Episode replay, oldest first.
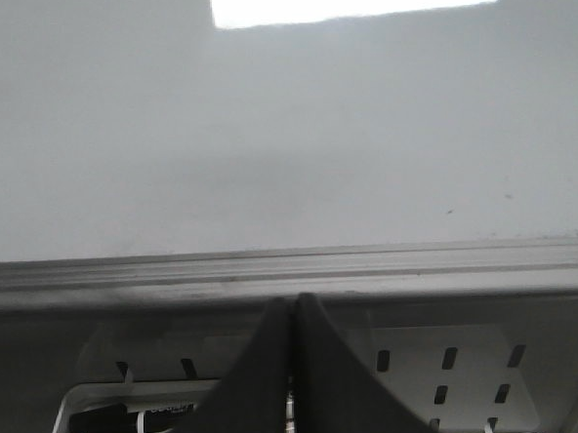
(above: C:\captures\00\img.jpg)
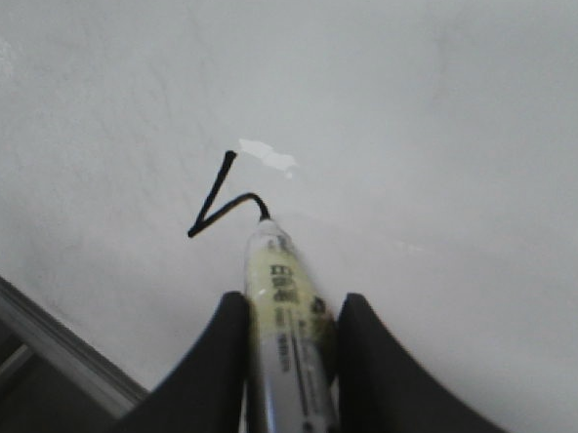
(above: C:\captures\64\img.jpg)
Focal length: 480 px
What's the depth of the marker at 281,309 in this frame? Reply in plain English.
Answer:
9.5 centimetres.
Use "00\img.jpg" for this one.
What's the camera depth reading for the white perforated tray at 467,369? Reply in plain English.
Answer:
Roughly 26.0 centimetres from the viewpoint.
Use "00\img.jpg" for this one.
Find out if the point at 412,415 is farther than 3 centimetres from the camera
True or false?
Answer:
True
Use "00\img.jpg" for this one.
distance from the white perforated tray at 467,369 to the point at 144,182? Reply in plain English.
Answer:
That's roughly 19.3 centimetres.
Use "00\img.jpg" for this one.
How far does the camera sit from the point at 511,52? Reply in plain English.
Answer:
The depth is 19.7 centimetres.
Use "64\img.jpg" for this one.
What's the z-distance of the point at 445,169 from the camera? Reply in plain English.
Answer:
I'd say 15.8 centimetres.
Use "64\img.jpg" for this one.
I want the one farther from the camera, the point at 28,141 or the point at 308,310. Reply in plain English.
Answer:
The point at 28,141 is more distant.
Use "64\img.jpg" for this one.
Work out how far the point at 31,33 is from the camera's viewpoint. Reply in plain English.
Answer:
That's 24.8 centimetres.
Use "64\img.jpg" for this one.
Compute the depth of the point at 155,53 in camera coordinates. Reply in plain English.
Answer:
Its depth is about 21.2 centimetres.
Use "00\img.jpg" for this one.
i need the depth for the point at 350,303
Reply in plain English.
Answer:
Roughly 18.7 centimetres.
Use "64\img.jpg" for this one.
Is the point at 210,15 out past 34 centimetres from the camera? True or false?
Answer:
False
